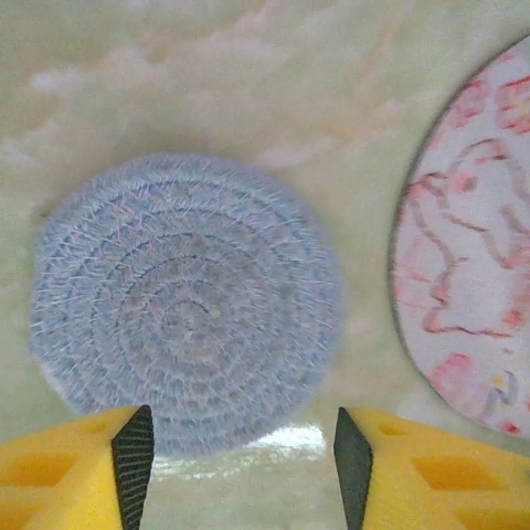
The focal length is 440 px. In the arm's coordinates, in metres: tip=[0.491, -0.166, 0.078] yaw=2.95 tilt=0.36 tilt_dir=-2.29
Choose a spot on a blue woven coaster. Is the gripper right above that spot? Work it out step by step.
Blue woven coaster: pixel (184, 298)
Where the gripper would land: (213, 320)
Gap right in the picture ≈ -0.010 m
Gap up in the picture ≈ 0.008 m
Picture right, in the arm's axes = (cos(yaw), sin(yaw)) = (cos(2.95), sin(2.95)) = (-0.982, 0.190)
Picture up, in the arm's axes = (-sin(yaw), cos(yaw)) = (-0.190, -0.982)
Move = gap right × picture right + gap up × picture up = -0.010 × (-0.982, 0.190) + 0.008 × (-0.190, -0.982) = (0.008, -0.010) m
New position = tip + move = (0.491, -0.166) + (0.008, -0.010) = (0.499, -0.176) m
Distance to move = √(0.008² + (-0.010)²) = 0.013 m
Lined up (within 0.02 m)? 0.013 < 0.02, so yes
